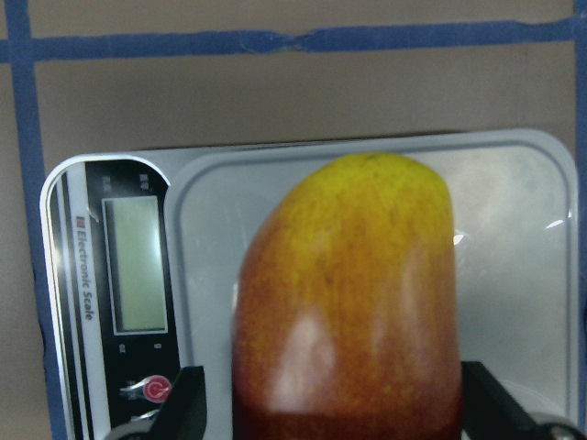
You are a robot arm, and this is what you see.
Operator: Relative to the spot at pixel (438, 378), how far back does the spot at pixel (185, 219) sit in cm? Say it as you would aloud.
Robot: Five centimetres.
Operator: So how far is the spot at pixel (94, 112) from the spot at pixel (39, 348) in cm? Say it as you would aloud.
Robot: Eleven centimetres.
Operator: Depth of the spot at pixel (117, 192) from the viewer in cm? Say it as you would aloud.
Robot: Seventeen centimetres.
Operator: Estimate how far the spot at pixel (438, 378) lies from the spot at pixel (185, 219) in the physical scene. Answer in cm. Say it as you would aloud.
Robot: Eleven centimetres.
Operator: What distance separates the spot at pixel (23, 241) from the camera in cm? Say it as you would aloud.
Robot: Eighteen centimetres.
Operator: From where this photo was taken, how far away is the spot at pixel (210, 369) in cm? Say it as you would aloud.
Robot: Eighteen centimetres.
